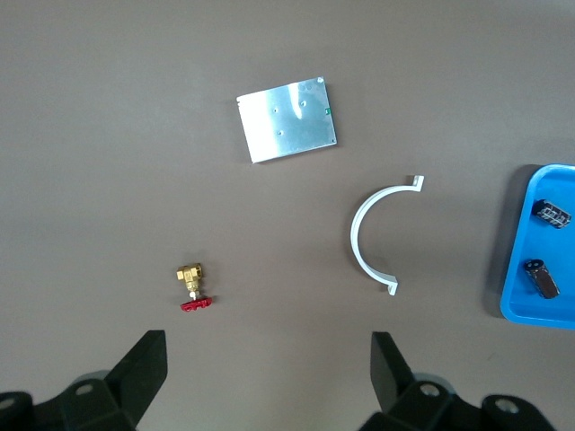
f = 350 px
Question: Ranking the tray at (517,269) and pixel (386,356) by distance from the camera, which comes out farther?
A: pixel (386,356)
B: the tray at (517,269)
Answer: B

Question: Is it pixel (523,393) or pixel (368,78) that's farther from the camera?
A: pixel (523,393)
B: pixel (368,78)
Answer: A

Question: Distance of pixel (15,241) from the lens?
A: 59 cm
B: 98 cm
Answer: A

